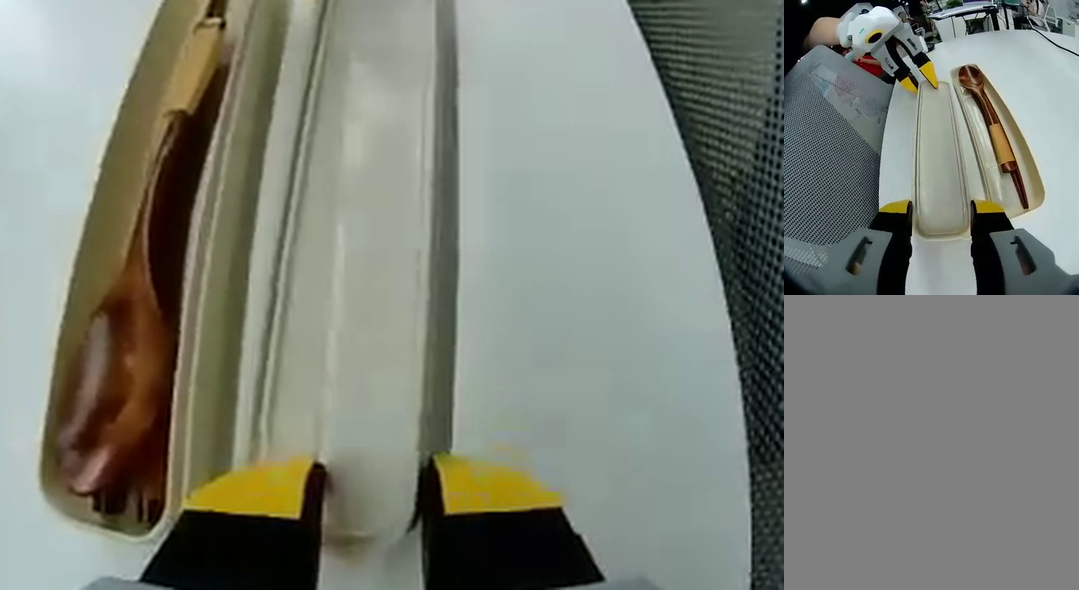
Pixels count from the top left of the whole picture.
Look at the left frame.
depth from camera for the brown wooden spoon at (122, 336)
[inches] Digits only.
5.4
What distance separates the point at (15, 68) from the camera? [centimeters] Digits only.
25.4
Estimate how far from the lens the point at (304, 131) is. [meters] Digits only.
0.174
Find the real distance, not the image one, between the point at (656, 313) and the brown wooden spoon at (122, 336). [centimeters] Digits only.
14.9
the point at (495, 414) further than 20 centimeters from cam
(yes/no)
No.
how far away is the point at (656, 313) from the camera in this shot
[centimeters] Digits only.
13.4
